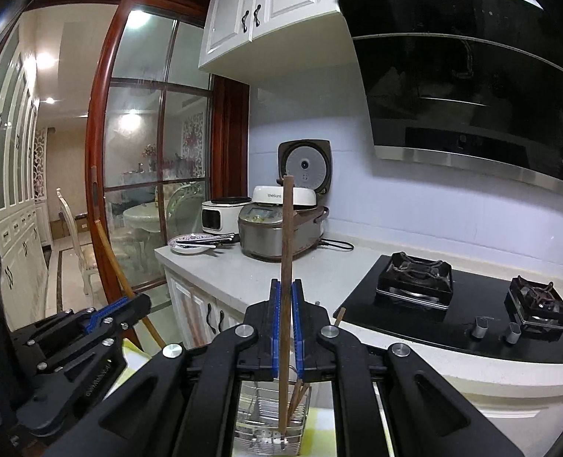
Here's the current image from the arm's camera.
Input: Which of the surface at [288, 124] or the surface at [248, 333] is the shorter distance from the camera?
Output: the surface at [248, 333]
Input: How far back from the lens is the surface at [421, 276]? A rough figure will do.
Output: 524 millimetres
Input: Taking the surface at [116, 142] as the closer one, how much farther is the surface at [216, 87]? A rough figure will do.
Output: 325 millimetres
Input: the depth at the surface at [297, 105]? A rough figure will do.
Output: 1000 millimetres
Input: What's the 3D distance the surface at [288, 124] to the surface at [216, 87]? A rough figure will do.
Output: 498 millimetres
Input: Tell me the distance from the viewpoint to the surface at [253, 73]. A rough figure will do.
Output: 972 millimetres
